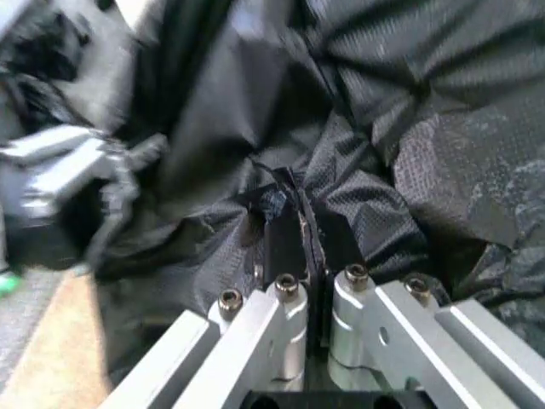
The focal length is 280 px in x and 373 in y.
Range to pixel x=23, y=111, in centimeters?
Roughly 62.5 centimeters.
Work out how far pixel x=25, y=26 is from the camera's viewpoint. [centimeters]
Roughly 71.8 centimeters.
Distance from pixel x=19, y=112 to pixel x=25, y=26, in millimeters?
Roughly 227 millimeters.
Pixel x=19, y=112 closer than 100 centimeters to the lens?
Yes.
